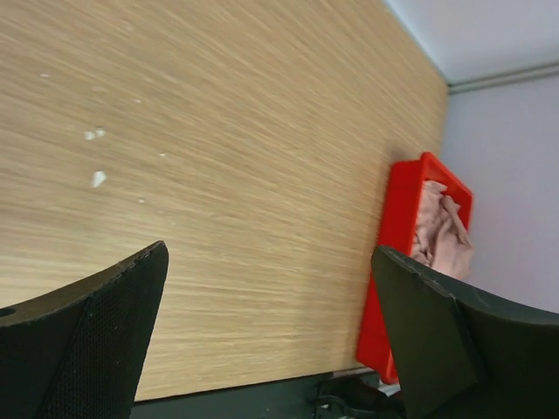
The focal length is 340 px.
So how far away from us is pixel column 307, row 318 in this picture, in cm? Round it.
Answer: 55 cm
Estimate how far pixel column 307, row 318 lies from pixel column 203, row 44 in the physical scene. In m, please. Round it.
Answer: 0.42 m
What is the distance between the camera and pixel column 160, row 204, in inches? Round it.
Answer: 15 in
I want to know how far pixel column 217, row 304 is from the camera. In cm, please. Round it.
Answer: 43 cm
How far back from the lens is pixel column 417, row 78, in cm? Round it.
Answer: 78 cm
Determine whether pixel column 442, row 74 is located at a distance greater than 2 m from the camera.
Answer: No
